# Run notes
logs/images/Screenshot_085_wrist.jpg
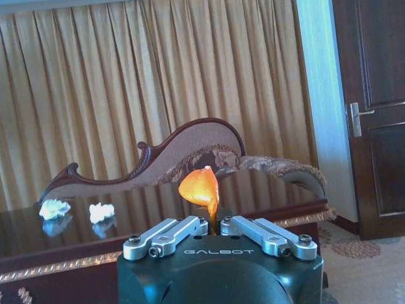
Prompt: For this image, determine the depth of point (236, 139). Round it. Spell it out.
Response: Seven feet

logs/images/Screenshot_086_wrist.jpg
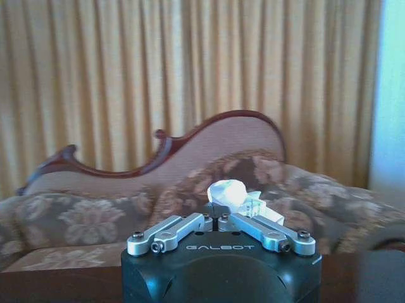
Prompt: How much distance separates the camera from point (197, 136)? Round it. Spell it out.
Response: Five feet

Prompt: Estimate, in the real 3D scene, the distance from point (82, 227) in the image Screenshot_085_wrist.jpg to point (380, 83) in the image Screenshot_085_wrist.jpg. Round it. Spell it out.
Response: Seven feet

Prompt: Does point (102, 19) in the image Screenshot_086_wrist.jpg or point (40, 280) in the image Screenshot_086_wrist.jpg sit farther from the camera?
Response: Point (102, 19) in the image Screenshot_086_wrist.jpg

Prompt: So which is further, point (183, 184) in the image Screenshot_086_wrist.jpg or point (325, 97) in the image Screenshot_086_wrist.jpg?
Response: Point (325, 97) in the image Screenshot_086_wrist.jpg

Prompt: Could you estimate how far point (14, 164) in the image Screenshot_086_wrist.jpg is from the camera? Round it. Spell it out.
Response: Seven feet

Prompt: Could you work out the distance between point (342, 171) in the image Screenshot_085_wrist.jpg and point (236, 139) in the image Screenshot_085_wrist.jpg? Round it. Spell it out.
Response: Three feet

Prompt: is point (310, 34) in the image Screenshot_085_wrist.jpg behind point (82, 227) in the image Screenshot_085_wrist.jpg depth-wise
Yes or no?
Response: Yes

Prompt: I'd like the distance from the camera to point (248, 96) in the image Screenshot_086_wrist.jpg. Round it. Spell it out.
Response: Seven feet

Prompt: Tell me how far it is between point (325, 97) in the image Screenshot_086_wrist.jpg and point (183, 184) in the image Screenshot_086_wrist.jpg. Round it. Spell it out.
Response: Five feet

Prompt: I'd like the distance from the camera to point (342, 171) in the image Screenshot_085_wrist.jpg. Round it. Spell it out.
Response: Six feet

